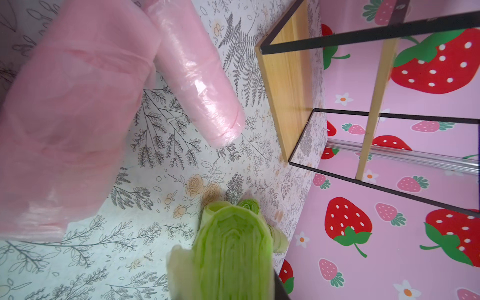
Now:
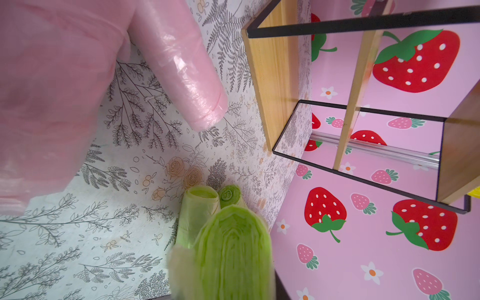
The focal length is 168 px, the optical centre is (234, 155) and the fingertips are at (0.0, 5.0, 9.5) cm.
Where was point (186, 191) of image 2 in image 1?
[205, 208]
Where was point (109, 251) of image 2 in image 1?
[133, 270]
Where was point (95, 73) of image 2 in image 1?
[126, 103]
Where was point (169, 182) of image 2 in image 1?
[189, 199]
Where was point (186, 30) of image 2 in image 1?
[206, 56]
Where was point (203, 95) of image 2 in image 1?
[222, 114]
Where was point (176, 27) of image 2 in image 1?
[198, 54]
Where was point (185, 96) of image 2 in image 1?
[205, 116]
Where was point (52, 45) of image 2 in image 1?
[92, 84]
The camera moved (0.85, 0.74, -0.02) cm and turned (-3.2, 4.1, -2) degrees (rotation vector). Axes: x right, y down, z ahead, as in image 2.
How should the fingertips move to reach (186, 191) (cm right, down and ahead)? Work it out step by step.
In image 1: (205, 208)
Lens distortion: small
Corrected for the turn = (205, 208) rotated by (3.2, -4.1, 2) degrees = (191, 197)
Disparity in y = 197 − 191 = 6 px, too small to triangulate
Estimated depth ≈ 24.2 cm
Right of the camera ≈ -6.9 cm
Down from the camera ≈ 4.9 cm
Offset = (right, down, depth) − fingertips = (-6.9, 4.9, 24.2) − (0.0, 5.0, 9.5) = (-6.9, -0.1, 14.7) cm
If I closed now, would that point be between the fingertips? no
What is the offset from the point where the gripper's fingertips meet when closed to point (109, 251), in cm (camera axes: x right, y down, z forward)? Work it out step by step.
In image 1: (133, 270)
Lens distortion: small
Corrected for the turn = (133, 270) rotated by (3.2, -4.1, 2) degrees = (116, 258)
Disparity in x = 116 − 109 = 7 px, too small to triangulate
Estimated depth ≈ 18.7 cm
Right of the camera ≈ -13.9 cm
Down from the camera ≈ 10.0 cm
Offset = (right, down, depth) − fingertips = (-13.9, 10.0, 18.7) − (0.0, 5.0, 9.5) = (-13.9, 5.0, 9.2) cm
If I closed now, would that point be between the fingertips? no
